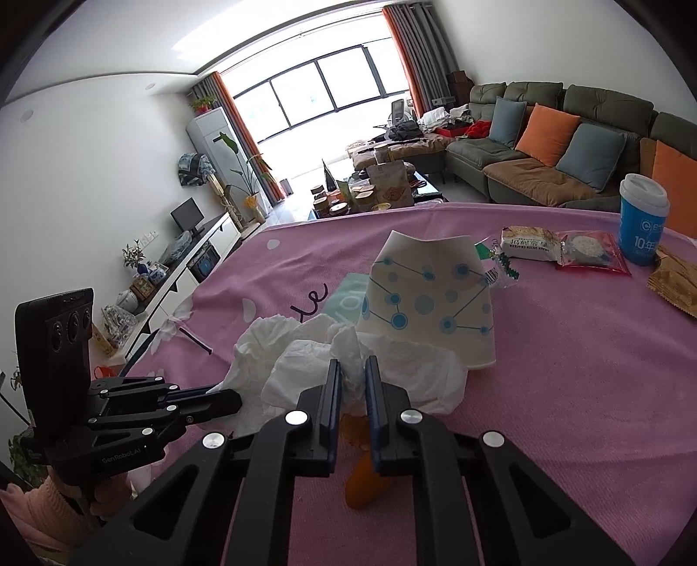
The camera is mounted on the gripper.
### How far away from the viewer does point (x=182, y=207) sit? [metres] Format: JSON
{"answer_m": 2.3}

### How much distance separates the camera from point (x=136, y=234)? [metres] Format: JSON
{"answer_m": 1.7}

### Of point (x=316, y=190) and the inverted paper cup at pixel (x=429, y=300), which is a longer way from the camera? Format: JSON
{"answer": "point (x=316, y=190)"}

